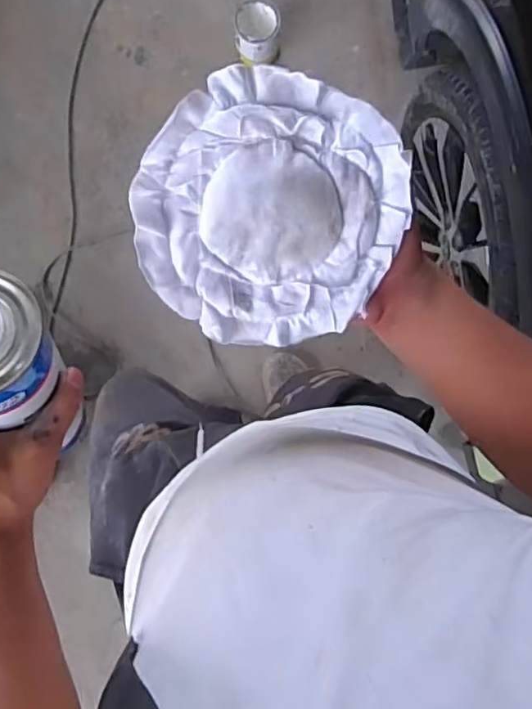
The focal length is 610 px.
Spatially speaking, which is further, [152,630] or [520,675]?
[152,630]

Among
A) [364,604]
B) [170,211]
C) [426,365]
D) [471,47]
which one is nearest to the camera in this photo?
[364,604]

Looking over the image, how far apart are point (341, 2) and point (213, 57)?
0.35 metres

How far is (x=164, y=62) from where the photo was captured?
141.8cm

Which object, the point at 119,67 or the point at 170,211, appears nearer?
the point at 170,211

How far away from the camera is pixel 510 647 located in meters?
0.23

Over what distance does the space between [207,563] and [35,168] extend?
1.31m

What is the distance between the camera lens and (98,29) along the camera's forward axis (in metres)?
1.39

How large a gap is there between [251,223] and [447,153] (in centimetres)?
78.2

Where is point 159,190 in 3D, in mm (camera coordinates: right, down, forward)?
(-64, -99, 368)

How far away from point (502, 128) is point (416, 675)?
0.68 m

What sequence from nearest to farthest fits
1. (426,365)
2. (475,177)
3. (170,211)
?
(170,211) < (426,365) < (475,177)

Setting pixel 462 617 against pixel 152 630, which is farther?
pixel 152 630

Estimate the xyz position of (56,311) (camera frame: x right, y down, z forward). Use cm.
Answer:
(-48.7, -10.1, 142.0)

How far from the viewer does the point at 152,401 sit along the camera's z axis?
0.83 m

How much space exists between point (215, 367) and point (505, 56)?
0.88m

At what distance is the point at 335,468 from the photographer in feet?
1.29

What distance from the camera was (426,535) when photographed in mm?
303

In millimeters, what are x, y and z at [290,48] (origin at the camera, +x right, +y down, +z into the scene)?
(60, -735, 1462)

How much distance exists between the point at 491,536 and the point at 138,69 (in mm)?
1404

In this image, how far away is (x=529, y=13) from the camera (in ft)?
2.17

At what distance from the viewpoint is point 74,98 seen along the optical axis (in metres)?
1.41

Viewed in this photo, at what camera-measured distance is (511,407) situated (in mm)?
395
